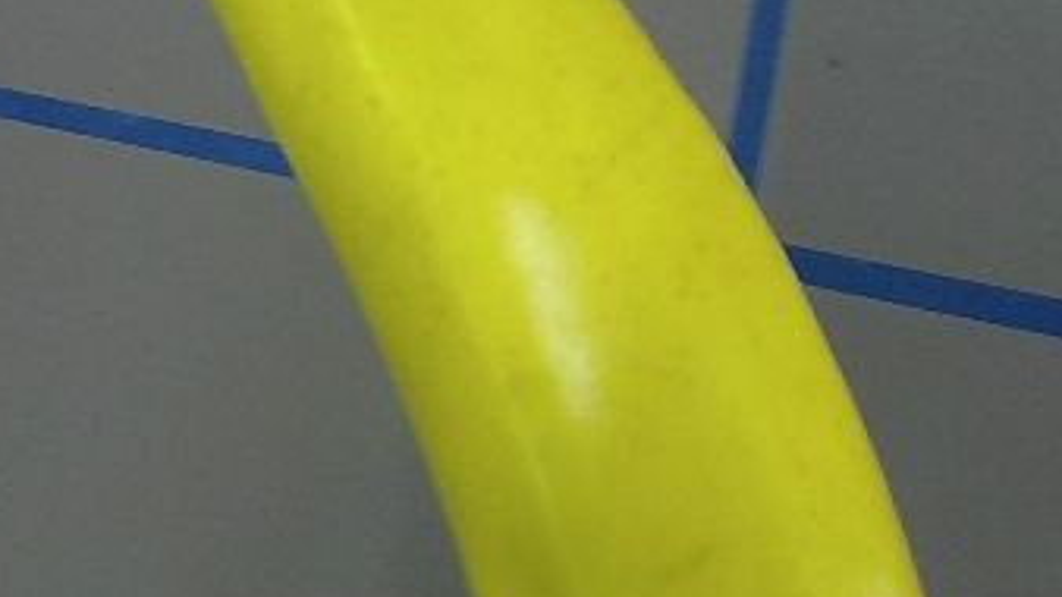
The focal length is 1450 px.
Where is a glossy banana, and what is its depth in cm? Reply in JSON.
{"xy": [661, 488], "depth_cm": 13.2}
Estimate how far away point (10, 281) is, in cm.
47.9
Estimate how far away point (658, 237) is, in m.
0.143
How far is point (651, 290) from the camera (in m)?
0.139
